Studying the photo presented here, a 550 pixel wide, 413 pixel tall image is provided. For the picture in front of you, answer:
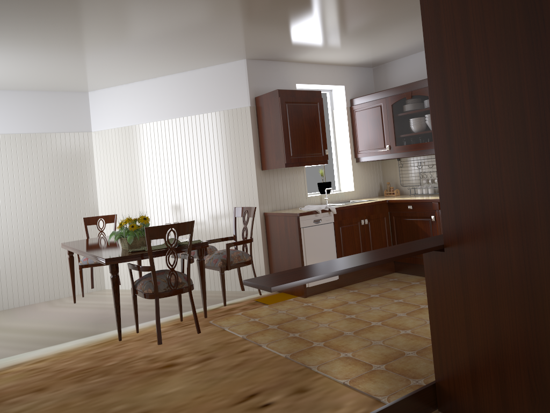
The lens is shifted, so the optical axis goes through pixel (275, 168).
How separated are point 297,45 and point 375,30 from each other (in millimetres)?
760

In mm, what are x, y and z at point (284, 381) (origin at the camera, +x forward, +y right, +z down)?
(2757, 58, 1233)

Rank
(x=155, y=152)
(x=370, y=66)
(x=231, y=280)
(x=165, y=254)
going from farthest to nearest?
(x=370, y=66) → (x=155, y=152) → (x=231, y=280) → (x=165, y=254)

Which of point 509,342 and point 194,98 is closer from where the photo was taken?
point 509,342

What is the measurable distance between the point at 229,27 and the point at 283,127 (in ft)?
3.78

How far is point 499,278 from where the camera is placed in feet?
6.39

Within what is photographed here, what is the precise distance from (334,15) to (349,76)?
6.56ft

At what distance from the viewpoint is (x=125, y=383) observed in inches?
116

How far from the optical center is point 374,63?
583 centimetres

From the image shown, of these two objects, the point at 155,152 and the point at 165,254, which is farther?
the point at 155,152

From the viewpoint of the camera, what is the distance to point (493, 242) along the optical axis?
6.43ft

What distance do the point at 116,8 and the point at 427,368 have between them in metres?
3.06

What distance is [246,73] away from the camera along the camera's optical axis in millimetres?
5021

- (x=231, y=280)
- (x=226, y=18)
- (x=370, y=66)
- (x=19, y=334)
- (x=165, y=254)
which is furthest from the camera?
(x=370, y=66)

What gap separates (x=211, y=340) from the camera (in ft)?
11.8

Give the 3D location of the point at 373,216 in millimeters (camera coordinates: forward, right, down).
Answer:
(5089, 1056, 514)

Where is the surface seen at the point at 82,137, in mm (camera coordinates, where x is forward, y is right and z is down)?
(5831, -2358, -375)

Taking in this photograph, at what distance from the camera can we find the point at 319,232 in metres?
4.65

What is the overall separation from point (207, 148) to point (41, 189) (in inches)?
81.2

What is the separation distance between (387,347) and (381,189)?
10.2 ft

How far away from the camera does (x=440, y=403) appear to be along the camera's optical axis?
7.34 ft

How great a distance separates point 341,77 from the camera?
18.9 feet
